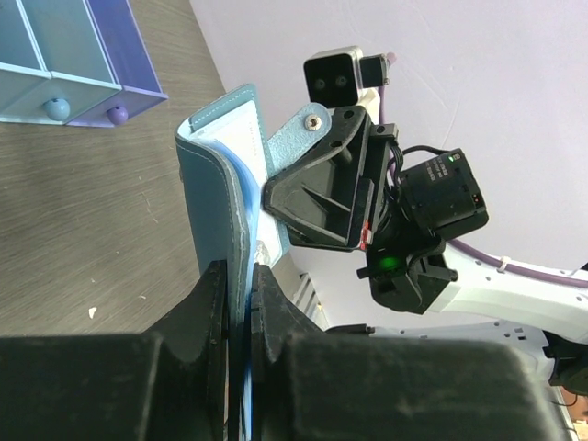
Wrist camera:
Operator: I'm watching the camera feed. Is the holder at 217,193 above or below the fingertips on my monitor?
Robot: Above.
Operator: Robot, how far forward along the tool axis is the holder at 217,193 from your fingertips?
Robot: 1.1 centimetres.
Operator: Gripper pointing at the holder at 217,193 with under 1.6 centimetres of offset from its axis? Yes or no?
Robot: No.
